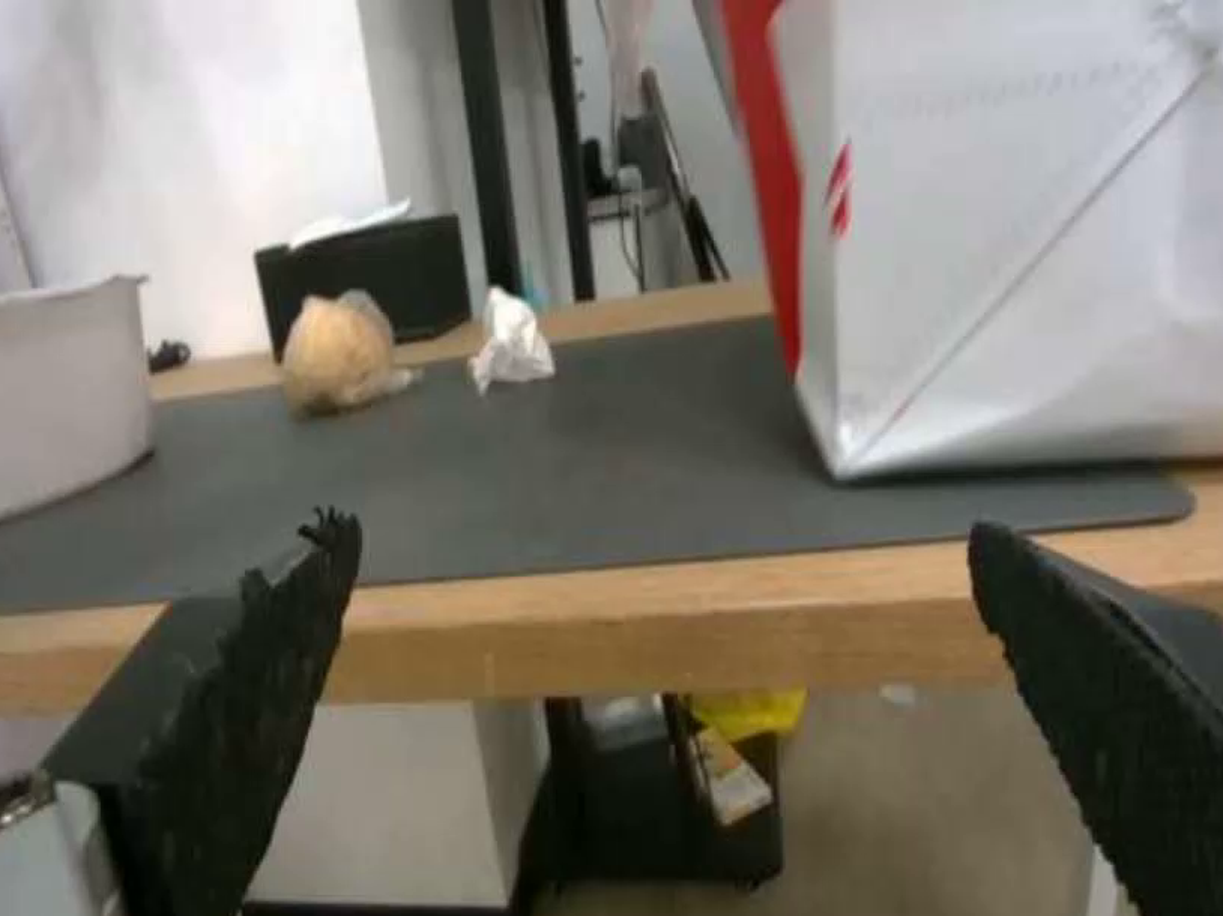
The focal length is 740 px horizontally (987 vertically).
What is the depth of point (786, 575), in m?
0.235
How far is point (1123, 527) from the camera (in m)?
0.227
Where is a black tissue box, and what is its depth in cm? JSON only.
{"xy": [407, 265], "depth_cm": 78.9}
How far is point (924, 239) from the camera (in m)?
0.250
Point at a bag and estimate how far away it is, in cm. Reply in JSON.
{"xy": [1043, 212], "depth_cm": 23.6}
